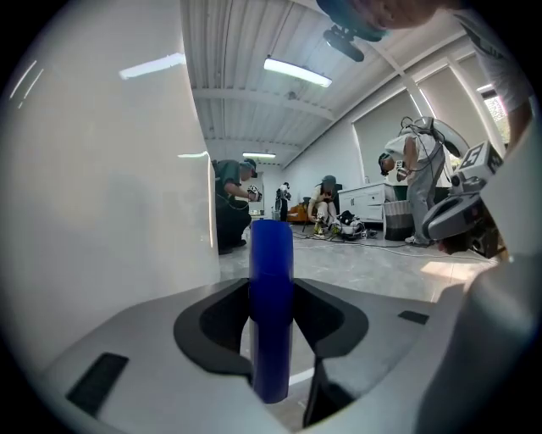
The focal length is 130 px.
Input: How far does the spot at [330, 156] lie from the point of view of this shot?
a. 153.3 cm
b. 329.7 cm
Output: b
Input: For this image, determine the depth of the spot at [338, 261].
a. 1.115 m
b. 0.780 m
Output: b
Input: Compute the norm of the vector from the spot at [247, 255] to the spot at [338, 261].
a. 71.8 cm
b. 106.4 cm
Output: a
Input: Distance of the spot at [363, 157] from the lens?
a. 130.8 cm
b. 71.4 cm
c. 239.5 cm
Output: c
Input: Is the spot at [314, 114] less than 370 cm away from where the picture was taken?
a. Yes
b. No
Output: a
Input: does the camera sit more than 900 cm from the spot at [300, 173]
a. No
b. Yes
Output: a
